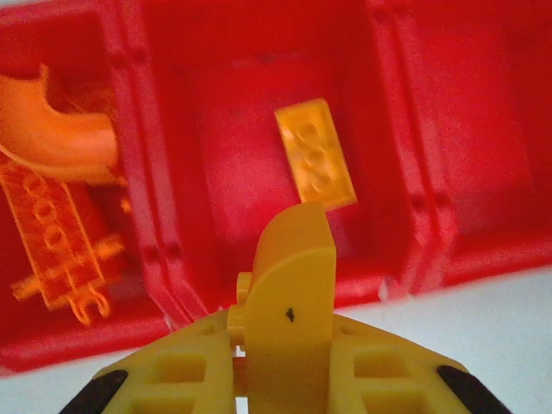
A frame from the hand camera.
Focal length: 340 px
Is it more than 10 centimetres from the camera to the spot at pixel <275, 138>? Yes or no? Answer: Yes
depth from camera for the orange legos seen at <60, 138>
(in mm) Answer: 171 millimetres
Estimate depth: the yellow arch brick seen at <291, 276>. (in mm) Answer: 65 millimetres
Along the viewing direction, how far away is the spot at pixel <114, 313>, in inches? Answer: 7.4 inches
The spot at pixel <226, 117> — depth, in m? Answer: 0.224 metres
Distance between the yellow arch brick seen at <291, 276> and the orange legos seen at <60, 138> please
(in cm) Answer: 16.2 centimetres
